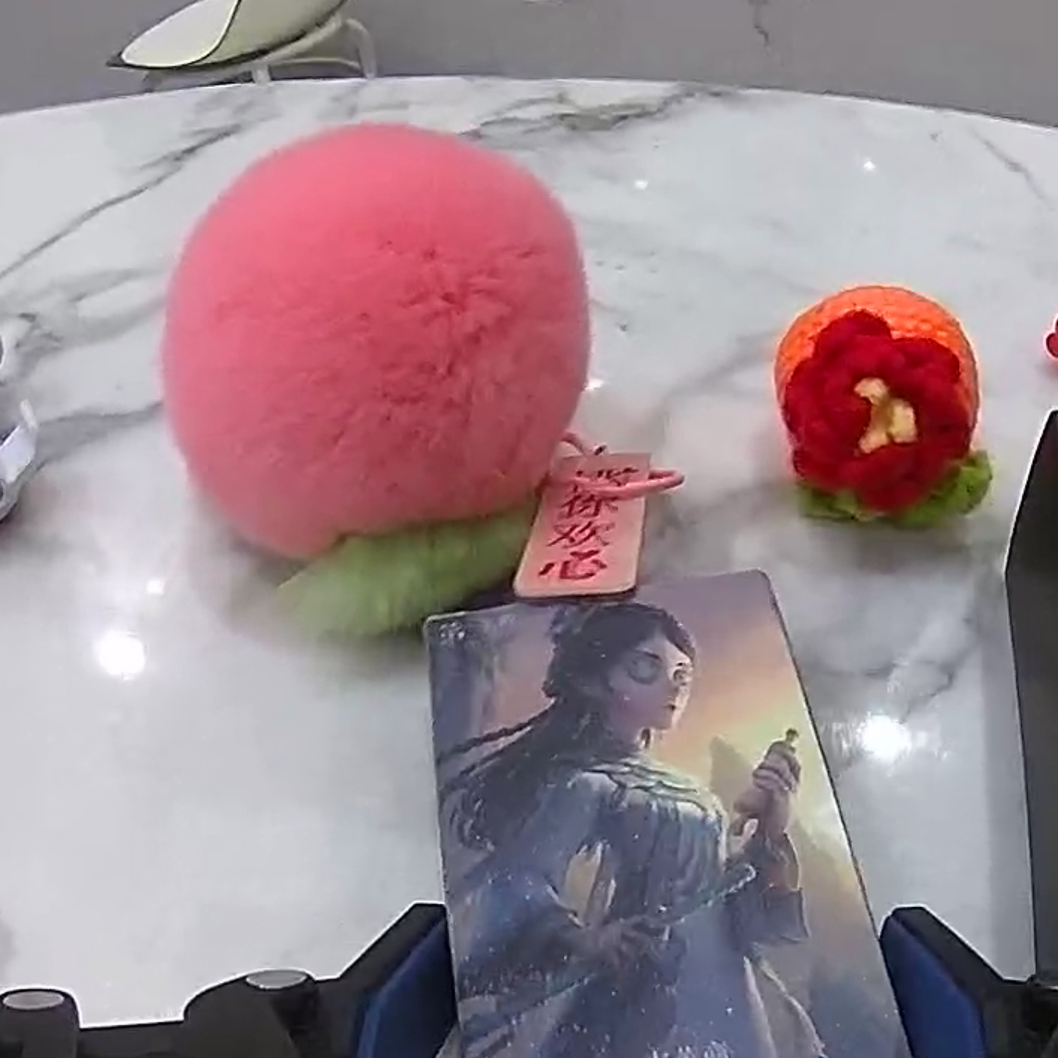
If the red flower at (876, 409) and the round pink plush ball traded places, would the round pink plush ball then be on the left or right of the red flower at (876, 409) in the photo? Answer: Right
Scanned at equal distance, which of the red flower at (876, 409) or the round pink plush ball would fill more pixels of a time-of-flight sensor's image? Answer: The round pink plush ball
Suppose the right arm holds the round pink plush ball and the left arm holds the red flower at (876, 409), each across its width. Which arm has its fingers farther apart, left arm or right arm? Answer: Right arm
Camera's view: is rightward or leftward the way to push the red flower at (876, 409) so it ends up touching the round pink plush ball? Answer: Leftward
